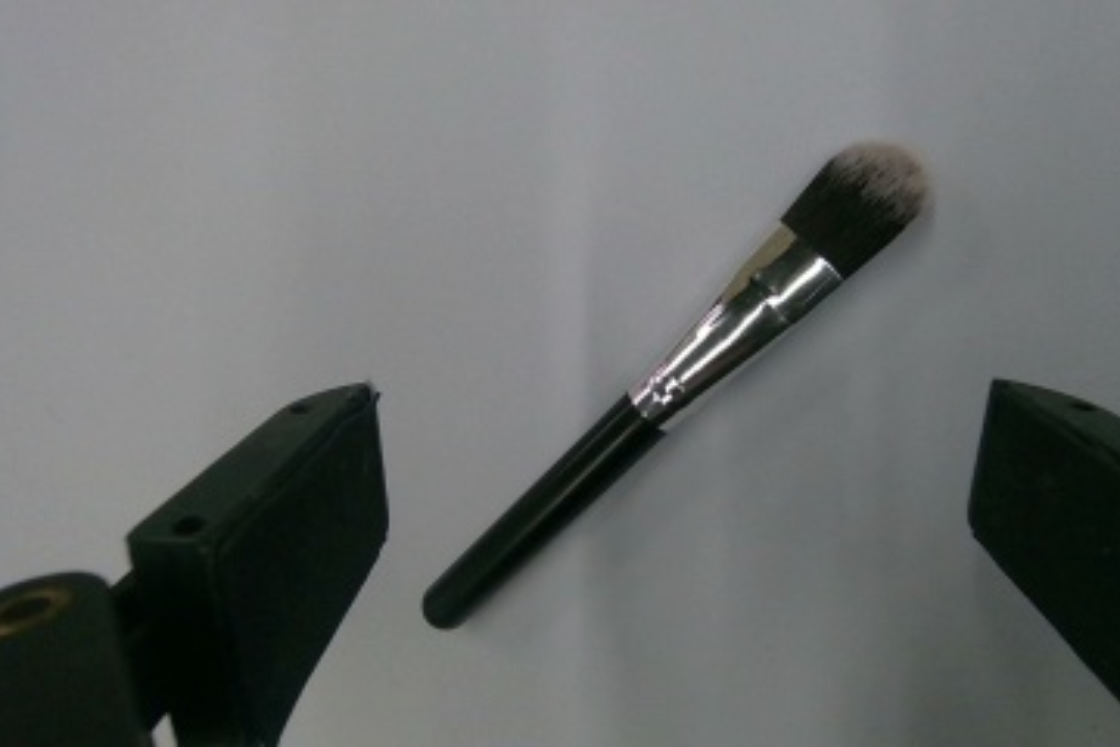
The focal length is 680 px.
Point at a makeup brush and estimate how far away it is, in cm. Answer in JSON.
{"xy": [857, 206], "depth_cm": 12.3}
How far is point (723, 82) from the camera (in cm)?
13.7
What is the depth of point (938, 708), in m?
0.131
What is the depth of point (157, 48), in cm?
19.0
